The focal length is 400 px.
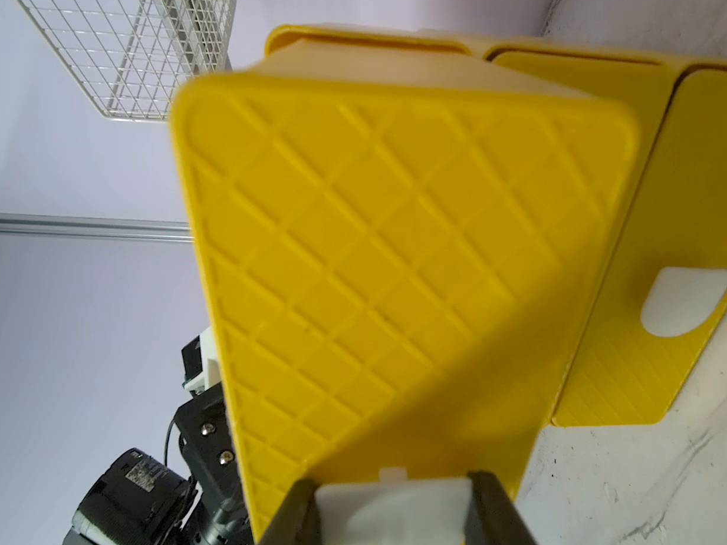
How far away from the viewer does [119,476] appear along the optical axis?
293 mm

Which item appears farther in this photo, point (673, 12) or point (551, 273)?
point (673, 12)

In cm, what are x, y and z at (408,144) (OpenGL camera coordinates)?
(0.7, 1.7, -5.6)

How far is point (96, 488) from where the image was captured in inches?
11.26

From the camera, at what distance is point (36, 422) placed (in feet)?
2.373

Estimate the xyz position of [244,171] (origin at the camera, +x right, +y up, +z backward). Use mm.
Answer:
(-17, 13, -57)

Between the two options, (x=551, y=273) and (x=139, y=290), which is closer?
(x=551, y=273)

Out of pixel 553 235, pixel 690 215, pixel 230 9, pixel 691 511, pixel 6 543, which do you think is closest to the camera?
pixel 553 235

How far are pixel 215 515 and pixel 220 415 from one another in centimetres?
4.9

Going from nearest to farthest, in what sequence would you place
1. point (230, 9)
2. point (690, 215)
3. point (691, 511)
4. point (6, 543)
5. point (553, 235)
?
point (553, 235) → point (690, 215) → point (691, 511) → point (230, 9) → point (6, 543)

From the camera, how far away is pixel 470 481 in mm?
85

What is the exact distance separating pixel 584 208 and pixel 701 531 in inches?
9.97

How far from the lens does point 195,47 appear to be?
16.99 inches

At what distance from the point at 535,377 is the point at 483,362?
0.48 inches

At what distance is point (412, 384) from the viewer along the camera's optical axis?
77mm

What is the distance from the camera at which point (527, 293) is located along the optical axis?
6.9 centimetres

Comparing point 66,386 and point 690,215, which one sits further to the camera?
point 66,386

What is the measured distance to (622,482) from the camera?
27.2 centimetres

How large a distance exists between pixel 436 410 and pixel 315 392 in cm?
2.5

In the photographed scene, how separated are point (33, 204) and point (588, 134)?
990 millimetres

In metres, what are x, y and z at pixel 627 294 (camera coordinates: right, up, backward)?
(0.125, -0.010, -0.178)

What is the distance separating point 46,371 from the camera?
2.462ft
